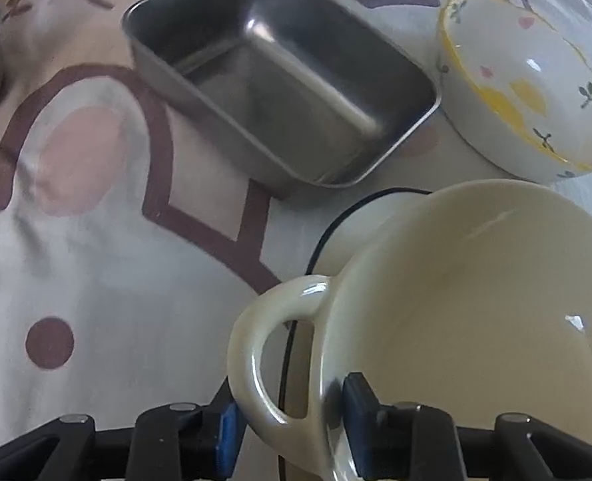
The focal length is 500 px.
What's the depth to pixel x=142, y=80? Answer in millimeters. 245mm
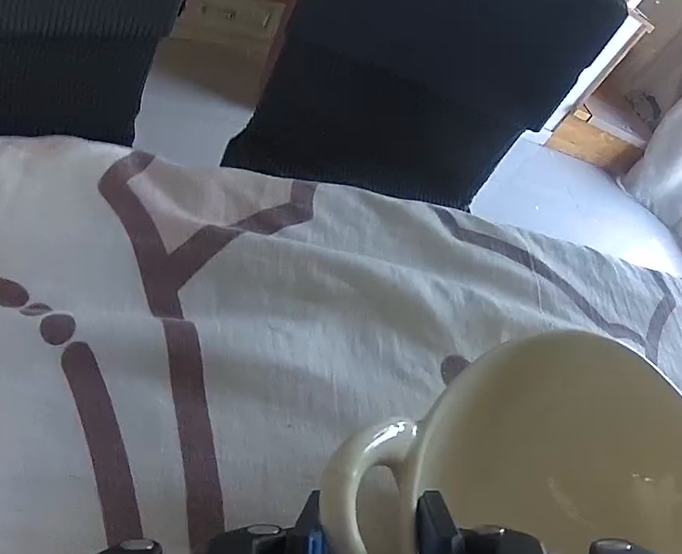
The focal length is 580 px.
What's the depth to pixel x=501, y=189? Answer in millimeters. 1885mm
